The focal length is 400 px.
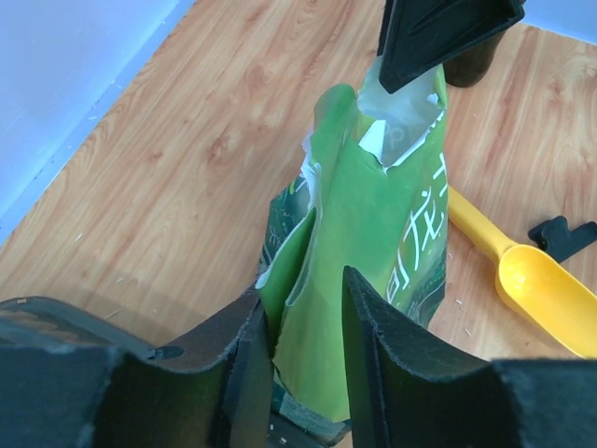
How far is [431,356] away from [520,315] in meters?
0.380

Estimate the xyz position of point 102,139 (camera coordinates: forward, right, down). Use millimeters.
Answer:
(483, -231, -100)

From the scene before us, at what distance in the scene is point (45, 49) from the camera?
43.3 centimetres

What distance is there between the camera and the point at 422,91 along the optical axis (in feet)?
0.767

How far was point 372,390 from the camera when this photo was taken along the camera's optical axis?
0.073m

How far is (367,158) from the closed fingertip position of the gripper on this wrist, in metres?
0.082

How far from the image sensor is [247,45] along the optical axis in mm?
542

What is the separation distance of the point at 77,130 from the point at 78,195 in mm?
98

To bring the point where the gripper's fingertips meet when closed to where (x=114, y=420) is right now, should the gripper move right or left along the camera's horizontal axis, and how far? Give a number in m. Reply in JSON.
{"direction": "left", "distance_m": 0.019}

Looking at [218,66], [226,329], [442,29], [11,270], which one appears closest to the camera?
[226,329]

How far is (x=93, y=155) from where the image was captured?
47.5cm

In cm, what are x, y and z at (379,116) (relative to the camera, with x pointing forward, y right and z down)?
(22.1, 4.5, -5.9)

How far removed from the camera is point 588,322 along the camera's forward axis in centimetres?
34.2

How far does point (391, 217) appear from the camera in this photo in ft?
0.668

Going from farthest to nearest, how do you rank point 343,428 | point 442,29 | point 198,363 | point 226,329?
point 343,428, point 442,29, point 226,329, point 198,363

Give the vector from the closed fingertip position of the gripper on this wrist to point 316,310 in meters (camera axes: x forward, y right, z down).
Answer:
(0.000, 0.002, 0.013)

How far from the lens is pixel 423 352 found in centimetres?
7.5

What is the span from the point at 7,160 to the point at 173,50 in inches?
9.38

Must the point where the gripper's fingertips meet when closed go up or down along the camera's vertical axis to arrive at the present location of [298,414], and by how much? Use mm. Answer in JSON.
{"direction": "down", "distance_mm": 120}

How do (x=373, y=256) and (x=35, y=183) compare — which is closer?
(x=373, y=256)

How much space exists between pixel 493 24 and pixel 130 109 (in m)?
0.430

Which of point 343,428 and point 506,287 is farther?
point 506,287

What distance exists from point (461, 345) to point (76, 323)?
0.340 meters

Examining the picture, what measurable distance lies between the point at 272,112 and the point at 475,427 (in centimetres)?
48.7

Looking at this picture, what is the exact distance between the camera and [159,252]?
16.72 inches

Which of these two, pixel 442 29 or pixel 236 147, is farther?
pixel 236 147

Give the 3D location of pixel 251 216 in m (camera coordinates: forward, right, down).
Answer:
(0.440, -0.050, -0.008)
